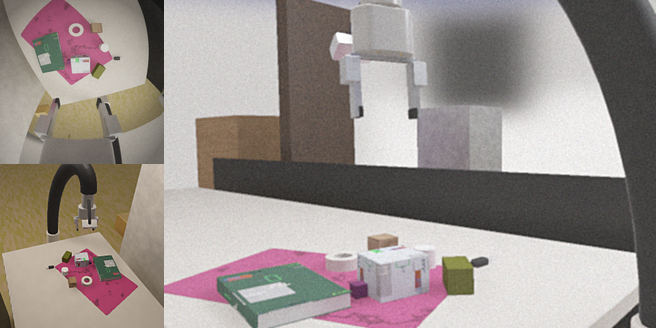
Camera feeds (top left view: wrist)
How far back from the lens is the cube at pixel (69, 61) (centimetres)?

31.1

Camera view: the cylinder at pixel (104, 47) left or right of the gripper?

right

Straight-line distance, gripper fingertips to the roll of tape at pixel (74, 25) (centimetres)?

28.2

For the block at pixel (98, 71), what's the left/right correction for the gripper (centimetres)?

9.1 right

